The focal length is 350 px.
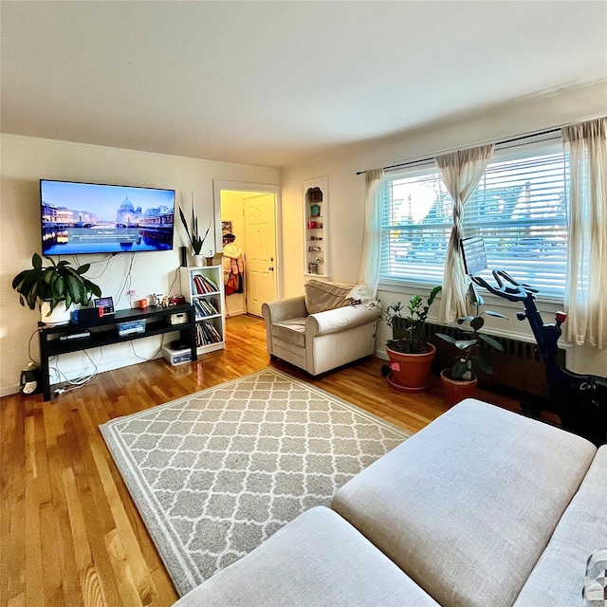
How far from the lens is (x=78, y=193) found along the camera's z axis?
3303 mm

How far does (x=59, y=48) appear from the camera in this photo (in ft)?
5.79

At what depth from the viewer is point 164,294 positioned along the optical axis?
416 cm

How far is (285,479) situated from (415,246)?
8.30 ft

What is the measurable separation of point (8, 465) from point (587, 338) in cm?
393

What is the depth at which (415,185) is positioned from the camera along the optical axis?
349cm

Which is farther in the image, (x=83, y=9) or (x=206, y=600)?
(x=83, y=9)

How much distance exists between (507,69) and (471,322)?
169 centimetres

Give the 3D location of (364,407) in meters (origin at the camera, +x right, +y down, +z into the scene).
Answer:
(0.50, 0.85, 2.87)

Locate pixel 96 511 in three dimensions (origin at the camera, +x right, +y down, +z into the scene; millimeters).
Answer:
(-1073, 1078, 1825)

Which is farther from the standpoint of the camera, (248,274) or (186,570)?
(248,274)

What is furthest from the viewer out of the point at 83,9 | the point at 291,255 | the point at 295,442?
the point at 291,255

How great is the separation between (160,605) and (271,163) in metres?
4.48

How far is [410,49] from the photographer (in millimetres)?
1848

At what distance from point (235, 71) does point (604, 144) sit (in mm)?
2378

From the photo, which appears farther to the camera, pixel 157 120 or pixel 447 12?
pixel 157 120

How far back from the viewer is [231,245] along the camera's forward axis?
615 centimetres

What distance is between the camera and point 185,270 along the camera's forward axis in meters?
4.17

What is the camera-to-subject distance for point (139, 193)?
12.1ft

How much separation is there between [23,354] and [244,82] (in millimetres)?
3135

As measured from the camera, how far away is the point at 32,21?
1542 mm

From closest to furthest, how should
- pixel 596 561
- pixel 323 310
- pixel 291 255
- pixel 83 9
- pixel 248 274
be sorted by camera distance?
pixel 596 561
pixel 83 9
pixel 323 310
pixel 291 255
pixel 248 274

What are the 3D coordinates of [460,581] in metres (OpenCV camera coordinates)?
(0.42, 0.75, 0.95)
